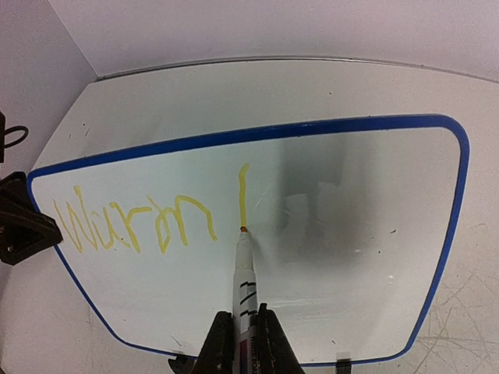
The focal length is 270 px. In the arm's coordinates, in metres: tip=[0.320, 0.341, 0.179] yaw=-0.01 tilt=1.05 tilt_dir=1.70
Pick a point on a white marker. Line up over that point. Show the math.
White marker: pixel (244, 273)
Spot straight below the gripper: (280, 329)
Gap right in the picture ≈ -0.004 m
Gap up in the picture ≈ 0.022 m
Picture right, in the arm's axes = (cos(yaw), sin(yaw)) = (cos(-0.01), sin(-0.01)) = (1.000, -0.010)
Picture up, in the arm's axes = (-sin(yaw), cos(yaw)) = (0.010, 1.000)
Move = gap right × picture right + gap up × picture up = -0.004 × (1.000, -0.010) + 0.022 × (0.010, 1.000) = (-0.004, 0.022) m
New position = tip + move = (0.320, 0.341) + (-0.004, 0.022) = (0.316, 0.363) m
Length of the move = √((-0.004)² + 0.022²) = 0.022 m
Lined up before moving (within 0.02 m)? 0.022 ≥ 0.02, so no
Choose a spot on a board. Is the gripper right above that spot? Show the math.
Board: pixel (351, 257)
Spot straight below the gripper: (280, 329)
Gap right in the picture ≈ 0.050 m
Gap up in the picture ≈ 0.035 m
Picture right, in the arm's axes = (cos(yaw), sin(yaw)) = (cos(-0.01), sin(-0.01)) = (1.000, -0.010)
Picture up, in the arm's axes = (-sin(yaw), cos(yaw)) = (0.010, 1.000)
Move = gap right × picture right + gap up × picture up = 0.050 × (1.000, -0.010) + 0.035 × (0.010, 1.000) = (0.050, 0.035) m
New position = tip + move = (0.320, 0.341) + (0.050, 0.035) = (0.370, 0.376) m
Length of the move = √(0.050² + 0.035²) = 0.061 m
Lined up (within 0.02 m)? 0.061 ≥ 0.02, so no
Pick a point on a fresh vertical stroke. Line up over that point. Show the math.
Fresh vertical stroke: pixel (243, 195)
Spot straight below the gripper: (280, 329)
Gap right in the picture ≈ -0.005 m
Gap up in the picture ≈ 0.063 m
Picture right, in the arm's axes = (cos(yaw), sin(yaw)) = (cos(-0.01), sin(-0.01)) = (1.000, -0.010)
Picture up, in the arm's axes = (-sin(yaw), cos(yaw)) = (0.010, 1.000)
Move = gap right × picture right + gap up × picture up = -0.005 × (1.000, -0.010) + 0.063 × (0.010, 1.000) = (-0.004, 0.063) m
New position = tip + move = (0.320, 0.341) + (-0.004, 0.063) = (0.316, 0.404) m
Length of the move = √((-0.004)² + 0.063²) = 0.063 m
Lined up before moving (within 0.02 m)? 0.063 ≥ 0.02, so no
